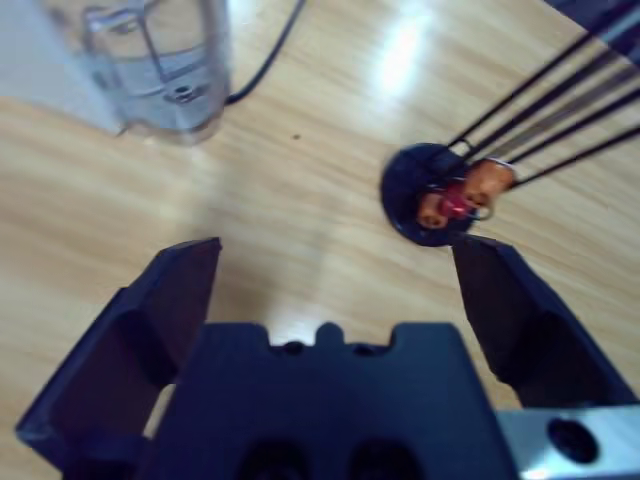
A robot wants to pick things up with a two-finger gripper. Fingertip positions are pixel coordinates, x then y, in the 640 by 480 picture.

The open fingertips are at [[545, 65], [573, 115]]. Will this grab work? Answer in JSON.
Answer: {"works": true}

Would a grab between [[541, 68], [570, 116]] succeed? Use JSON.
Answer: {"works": true}

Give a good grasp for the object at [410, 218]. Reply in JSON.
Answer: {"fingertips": [[516, 82], [558, 129]]}

